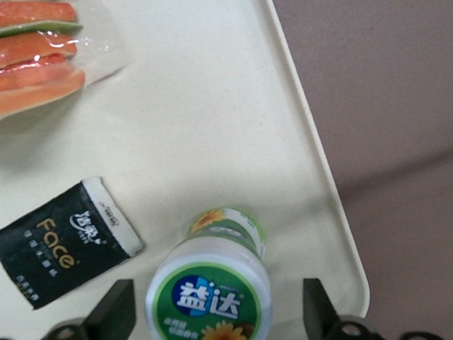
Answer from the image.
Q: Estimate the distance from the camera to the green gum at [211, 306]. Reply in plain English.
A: Roughly 14 centimeters.
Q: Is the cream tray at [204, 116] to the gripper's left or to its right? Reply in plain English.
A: Left, I think.
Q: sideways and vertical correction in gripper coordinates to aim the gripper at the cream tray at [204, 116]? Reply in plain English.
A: Move the gripper 1 centimeter left and 8 centimeters up.
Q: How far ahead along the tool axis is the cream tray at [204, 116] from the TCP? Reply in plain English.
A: Approximately 7 centimeters.
